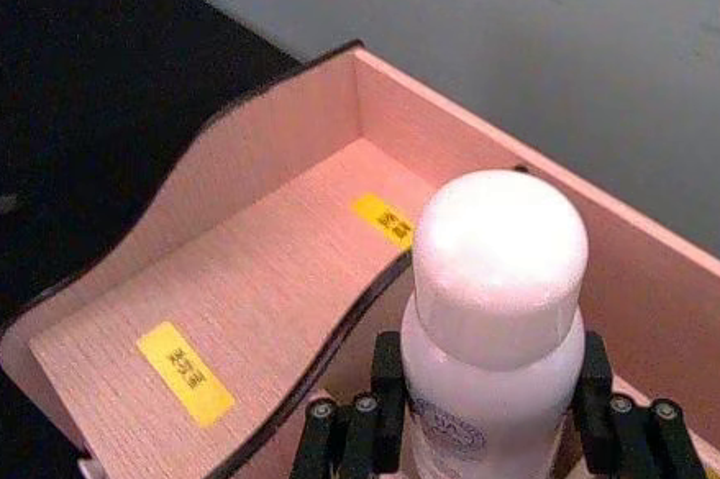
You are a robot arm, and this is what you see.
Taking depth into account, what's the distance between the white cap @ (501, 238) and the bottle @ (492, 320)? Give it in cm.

1.5 centimetres

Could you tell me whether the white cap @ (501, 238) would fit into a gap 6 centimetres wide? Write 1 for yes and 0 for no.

1

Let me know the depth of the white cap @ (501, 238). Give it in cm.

11.8 centimetres

